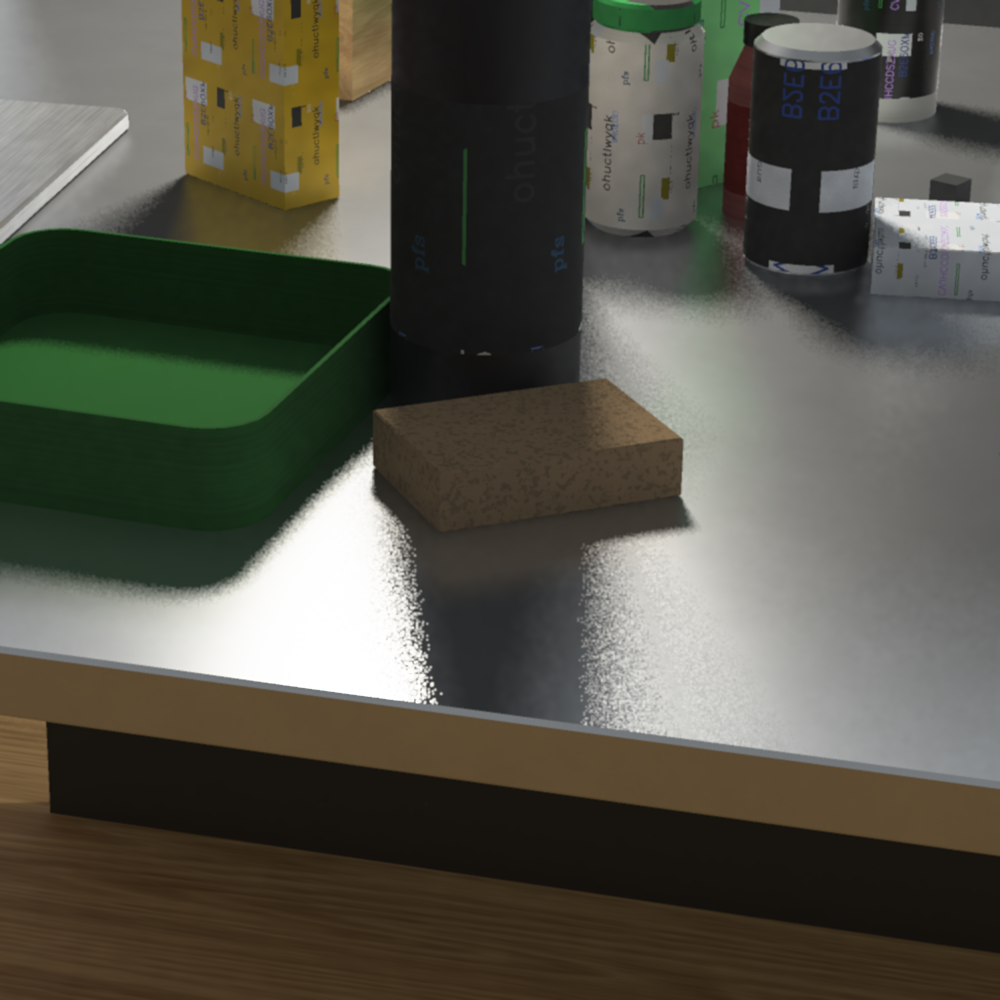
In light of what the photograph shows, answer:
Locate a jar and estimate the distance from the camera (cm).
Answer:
(644, 116), 158.9 cm

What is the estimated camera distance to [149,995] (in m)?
2.26

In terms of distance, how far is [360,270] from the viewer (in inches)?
56.26

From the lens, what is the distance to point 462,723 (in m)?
1.11

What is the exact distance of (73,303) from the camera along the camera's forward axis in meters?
1.48

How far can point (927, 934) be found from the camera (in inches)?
92.23

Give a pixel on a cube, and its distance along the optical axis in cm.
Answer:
[950,188], 166.6 cm

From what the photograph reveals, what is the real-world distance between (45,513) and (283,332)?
0.23m

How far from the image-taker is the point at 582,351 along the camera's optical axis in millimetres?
1457

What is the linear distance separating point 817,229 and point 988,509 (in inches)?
11.77

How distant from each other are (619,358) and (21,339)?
290 mm

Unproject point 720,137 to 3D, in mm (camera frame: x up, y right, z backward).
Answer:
(206, 125, -1702)

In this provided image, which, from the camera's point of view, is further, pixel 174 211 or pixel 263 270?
pixel 174 211

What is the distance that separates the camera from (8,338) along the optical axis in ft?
4.76

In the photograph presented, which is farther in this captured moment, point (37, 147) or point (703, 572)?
point (37, 147)

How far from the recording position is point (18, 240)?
1456 millimetres

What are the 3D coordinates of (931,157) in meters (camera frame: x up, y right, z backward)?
(0.202, 0.255, -1.770)

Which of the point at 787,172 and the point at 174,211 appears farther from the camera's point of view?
the point at 174,211

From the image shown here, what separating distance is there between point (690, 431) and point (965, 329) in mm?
204
